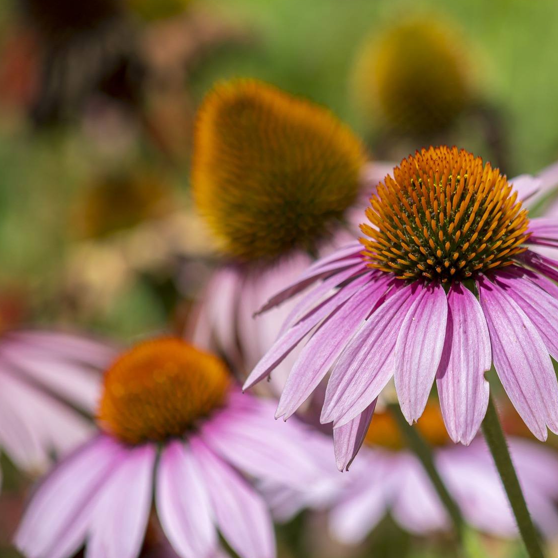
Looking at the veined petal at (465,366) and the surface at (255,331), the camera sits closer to the veined petal at (465,366).
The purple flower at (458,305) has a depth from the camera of 288 mm.
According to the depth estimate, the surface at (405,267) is 299 mm from the camera.
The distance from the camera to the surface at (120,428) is 346 mm.
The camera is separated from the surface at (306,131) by 367 mm.
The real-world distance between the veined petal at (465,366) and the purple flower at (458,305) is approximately 18 mm.
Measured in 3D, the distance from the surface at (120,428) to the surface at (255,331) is 43 mm.
